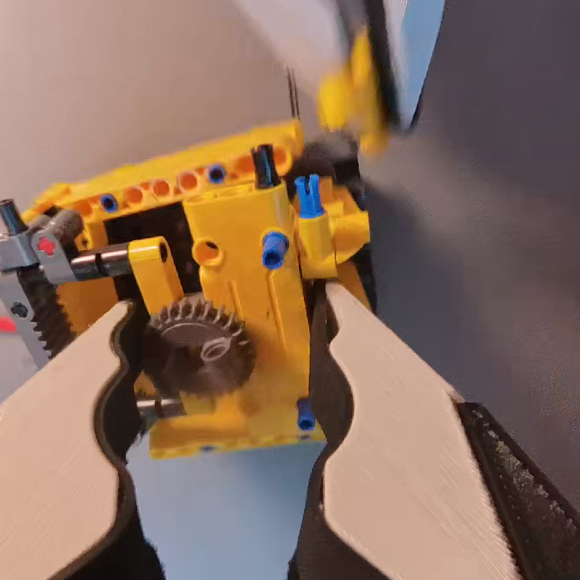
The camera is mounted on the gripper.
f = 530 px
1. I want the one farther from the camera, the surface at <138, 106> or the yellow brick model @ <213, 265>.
the surface at <138, 106>
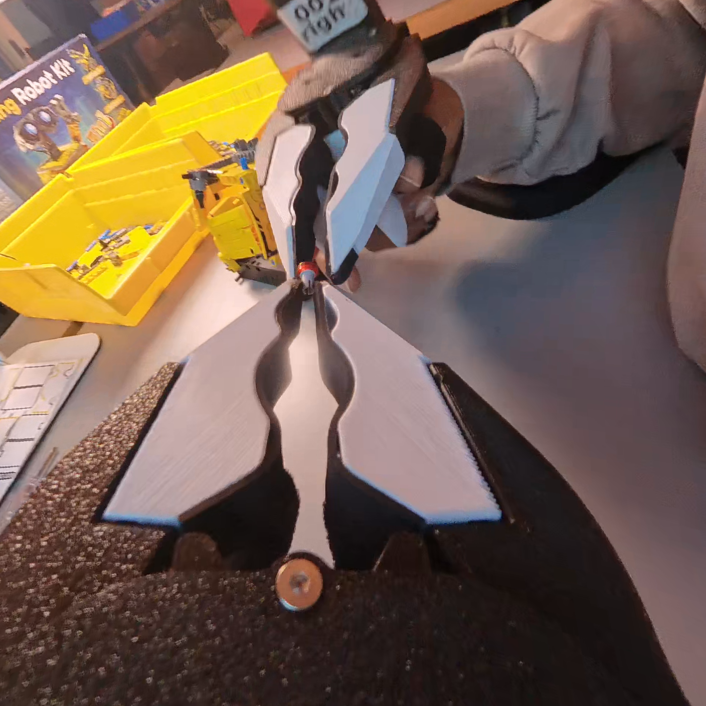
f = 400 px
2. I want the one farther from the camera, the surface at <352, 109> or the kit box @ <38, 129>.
the kit box @ <38, 129>
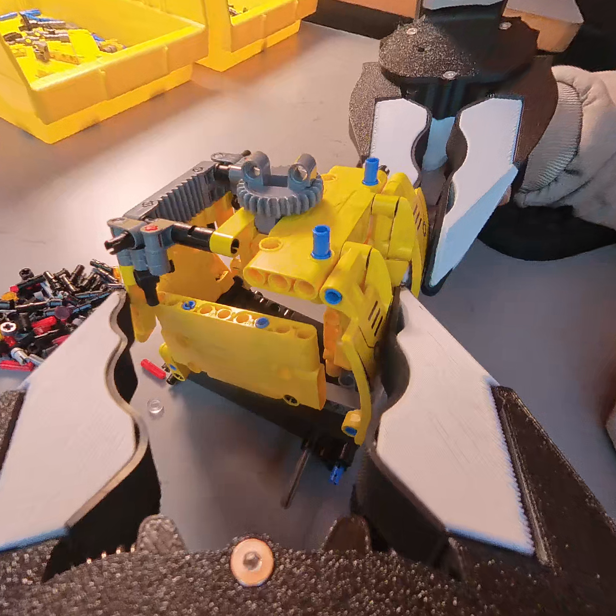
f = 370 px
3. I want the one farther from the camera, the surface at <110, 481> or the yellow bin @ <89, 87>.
the yellow bin @ <89, 87>
